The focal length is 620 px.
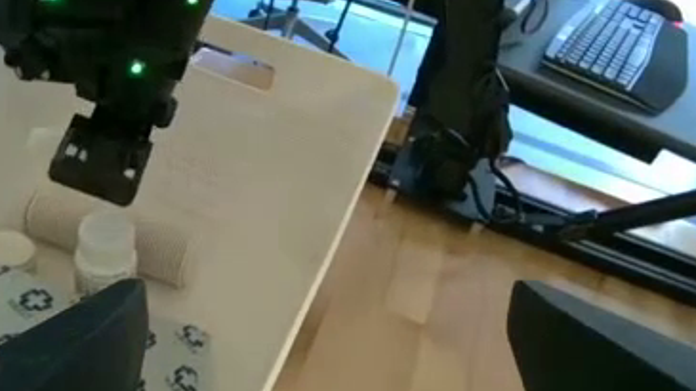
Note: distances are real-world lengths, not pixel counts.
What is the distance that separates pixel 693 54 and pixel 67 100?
3.723 feet

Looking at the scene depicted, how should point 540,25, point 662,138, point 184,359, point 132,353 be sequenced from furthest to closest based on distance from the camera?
point 540,25 → point 662,138 → point 184,359 → point 132,353

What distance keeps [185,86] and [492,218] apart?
404 mm

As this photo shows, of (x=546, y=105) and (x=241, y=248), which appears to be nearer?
(x=241, y=248)

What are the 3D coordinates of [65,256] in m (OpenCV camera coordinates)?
(-0.260, 0.056, 0.536)

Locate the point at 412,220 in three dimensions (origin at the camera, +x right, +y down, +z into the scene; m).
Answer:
(0.074, 0.030, 0.756)

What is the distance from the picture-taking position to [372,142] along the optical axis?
0.491 metres

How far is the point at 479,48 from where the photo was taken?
627 mm

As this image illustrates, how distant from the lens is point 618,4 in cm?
130.4

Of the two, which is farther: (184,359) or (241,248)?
(241,248)

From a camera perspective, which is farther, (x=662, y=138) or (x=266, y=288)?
(x=662, y=138)

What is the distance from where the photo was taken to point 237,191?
605mm

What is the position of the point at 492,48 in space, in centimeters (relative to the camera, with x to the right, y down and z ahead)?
(13.9, -14.4, 63.5)

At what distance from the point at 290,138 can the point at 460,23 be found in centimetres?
19.6

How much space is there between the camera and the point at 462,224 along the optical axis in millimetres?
772

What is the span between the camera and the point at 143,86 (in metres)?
0.351

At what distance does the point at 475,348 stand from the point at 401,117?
0.398 metres

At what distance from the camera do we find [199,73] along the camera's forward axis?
1.817ft

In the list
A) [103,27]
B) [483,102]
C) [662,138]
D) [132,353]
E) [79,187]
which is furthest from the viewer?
[662,138]

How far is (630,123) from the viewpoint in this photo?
970 millimetres

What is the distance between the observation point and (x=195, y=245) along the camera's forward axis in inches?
23.48

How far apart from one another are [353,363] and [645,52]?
33.39 inches

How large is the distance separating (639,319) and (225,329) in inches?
18.44
